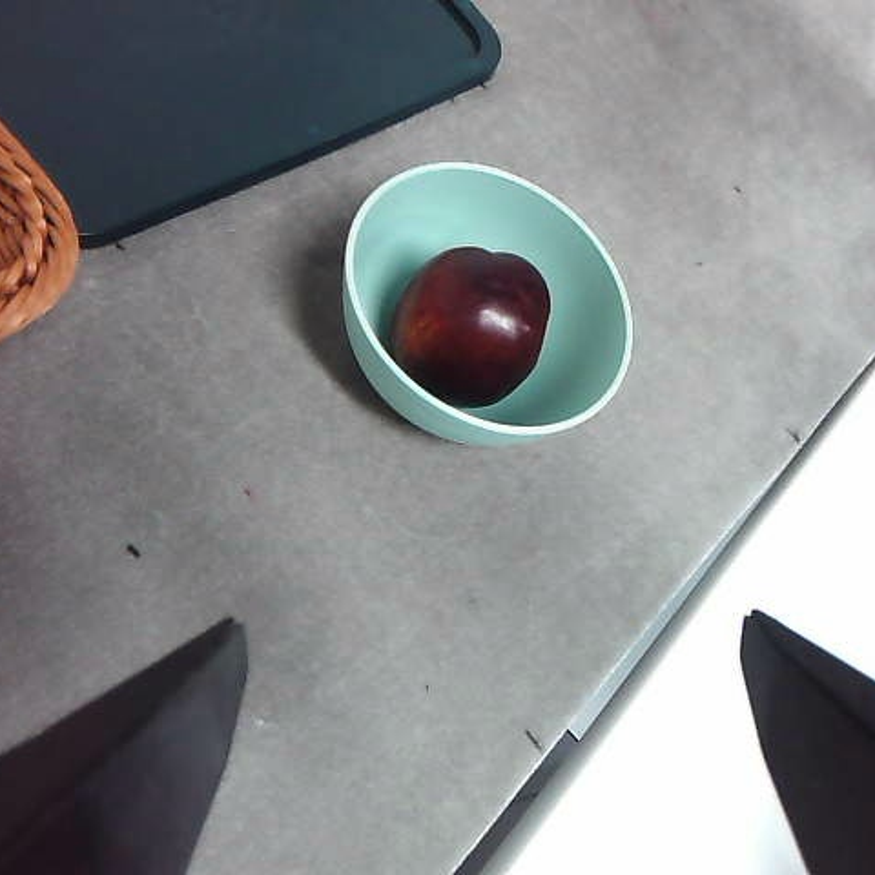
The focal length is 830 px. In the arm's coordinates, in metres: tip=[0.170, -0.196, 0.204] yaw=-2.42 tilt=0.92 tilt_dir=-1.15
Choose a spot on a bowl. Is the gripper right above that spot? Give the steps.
Bowl: pixel (436, 208)
Where the gripper would land: (298, 786)
Gap right in the image ~ 0.025 m
Gap up in the image ~ 0.223 m
Image right, in the arm's axes = (cos(yaw), sin(yaw)) = (cos(-2.42), sin(-2.42)) = (-0.751, -0.661)
Image up, in the arm's axes = (-sin(yaw), cos(yaw)) = (0.661, -0.751)
Move = gap right * image right + gap up * image up = 0.025 * (-0.751, -0.661) + 0.223 * (0.661, -0.751) = (0.129, -0.184) m
Goal = tip + move = (0.170, -0.196) + (0.129, -0.184) = (0.299, -0.380) m
Length of the move = sqrt(0.129**2 + (-0.184)**2) = 0.225 m
Lined up (within 0.02 m)? 0.225 >= 0.02, so no
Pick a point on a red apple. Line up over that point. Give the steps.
Red apple: pixel (473, 310)
Where the gripper would land: (298, 786)
Gap right in the image ~ 0.037 m
Gap up in the image ~ 0.160 m
Image right, in the arm's axes = (cos(yaw), sin(yaw)) = (cos(-2.42), sin(-2.42)) = (-0.751, -0.661)
Image up, in the arm's axes = (-sin(yaw), cos(yaw)) = (0.661, -0.751)
Move = gap right * image right + gap up * image up = 0.037 * (-0.751, -0.661) + 0.160 * (0.661, -0.751) = (0.078, -0.145) m
Goal = tip + move = (0.170, -0.196) + (0.078, -0.145) = (0.248, -0.341) m
Length of the move = sqrt(0.078**2 + (-0.145)**2) = 0.165 m
Lined up before moving (within 0.02 m)? 0.165 >= 0.02, so no
